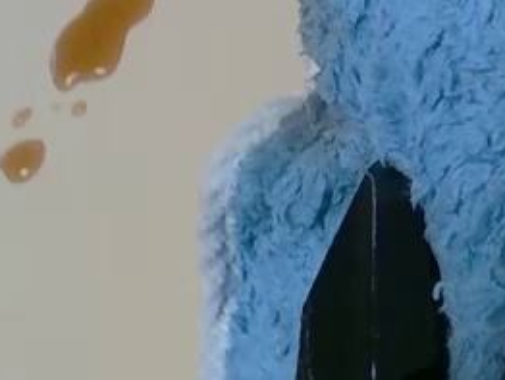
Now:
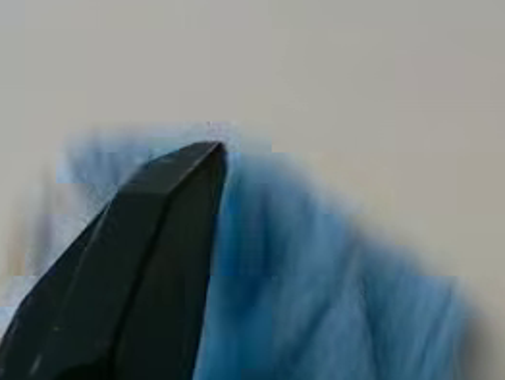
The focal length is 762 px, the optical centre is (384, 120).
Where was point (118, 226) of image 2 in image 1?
on the gripper
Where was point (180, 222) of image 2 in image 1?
on the gripper
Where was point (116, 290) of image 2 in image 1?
on the gripper
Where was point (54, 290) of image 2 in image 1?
on the gripper
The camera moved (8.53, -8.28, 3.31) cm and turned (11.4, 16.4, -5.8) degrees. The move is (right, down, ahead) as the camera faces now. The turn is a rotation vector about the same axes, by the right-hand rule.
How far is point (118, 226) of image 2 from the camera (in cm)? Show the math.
Match in image 1: it moves with the camera, so can't triangulate
Depth ≈ 9.1 cm
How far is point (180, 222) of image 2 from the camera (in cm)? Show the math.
Match in image 1: it moves with the camera, so can't triangulate
Depth ≈ 10.1 cm
